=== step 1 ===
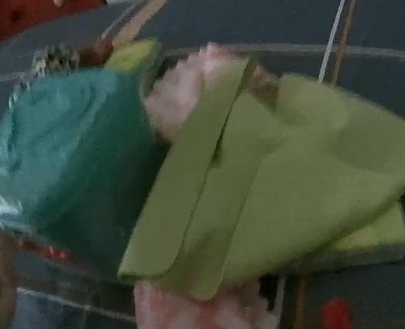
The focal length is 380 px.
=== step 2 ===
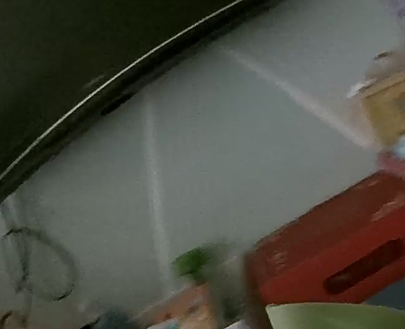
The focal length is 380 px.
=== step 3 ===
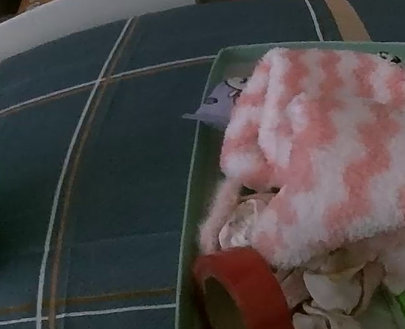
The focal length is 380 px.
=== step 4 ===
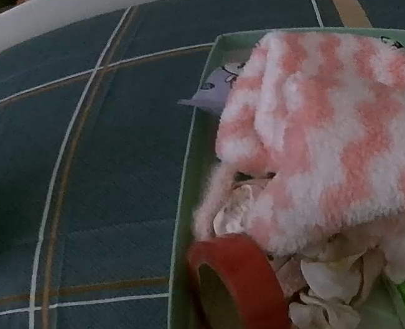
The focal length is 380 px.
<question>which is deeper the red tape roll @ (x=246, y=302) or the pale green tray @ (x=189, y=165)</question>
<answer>the pale green tray</answer>
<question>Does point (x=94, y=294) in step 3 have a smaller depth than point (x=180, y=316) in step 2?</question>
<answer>yep</answer>
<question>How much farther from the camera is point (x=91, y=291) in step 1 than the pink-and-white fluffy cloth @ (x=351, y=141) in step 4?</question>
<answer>10.3 centimetres</answer>
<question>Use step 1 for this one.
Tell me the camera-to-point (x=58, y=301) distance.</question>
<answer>roughly 19.8 centimetres</answer>
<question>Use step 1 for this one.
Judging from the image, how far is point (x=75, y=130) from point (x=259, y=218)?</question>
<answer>roughly 8.1 centimetres</answer>
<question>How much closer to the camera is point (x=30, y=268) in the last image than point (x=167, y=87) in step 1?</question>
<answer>7.0 centimetres</answer>
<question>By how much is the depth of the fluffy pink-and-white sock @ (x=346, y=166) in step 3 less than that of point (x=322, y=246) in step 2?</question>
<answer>48.1 centimetres</answer>
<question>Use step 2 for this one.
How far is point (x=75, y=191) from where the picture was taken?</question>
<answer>roughly 87.2 centimetres</answer>
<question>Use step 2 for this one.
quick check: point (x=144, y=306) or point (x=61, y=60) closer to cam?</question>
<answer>point (x=61, y=60)</answer>
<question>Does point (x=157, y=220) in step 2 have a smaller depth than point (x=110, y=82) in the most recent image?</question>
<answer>nope</answer>
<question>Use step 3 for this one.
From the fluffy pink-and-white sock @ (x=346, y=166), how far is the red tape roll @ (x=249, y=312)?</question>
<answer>roughly 5.6 centimetres</answer>
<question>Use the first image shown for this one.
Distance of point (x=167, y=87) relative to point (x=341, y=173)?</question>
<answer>roughly 16.2 centimetres</answer>
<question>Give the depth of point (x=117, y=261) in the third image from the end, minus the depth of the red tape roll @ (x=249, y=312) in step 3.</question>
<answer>76.2 centimetres</answer>
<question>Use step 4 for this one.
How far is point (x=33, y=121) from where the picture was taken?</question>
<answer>roughly 30.6 centimetres</answer>
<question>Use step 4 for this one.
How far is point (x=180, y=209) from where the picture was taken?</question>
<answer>roughly 16.9 centimetres</answer>
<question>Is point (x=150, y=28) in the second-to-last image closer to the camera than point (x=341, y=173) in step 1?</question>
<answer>nope</answer>
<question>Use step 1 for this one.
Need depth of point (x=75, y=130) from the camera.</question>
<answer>roughly 14.6 centimetres</answer>
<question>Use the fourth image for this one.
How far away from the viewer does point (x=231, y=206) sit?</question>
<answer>roughly 15.0 centimetres</answer>
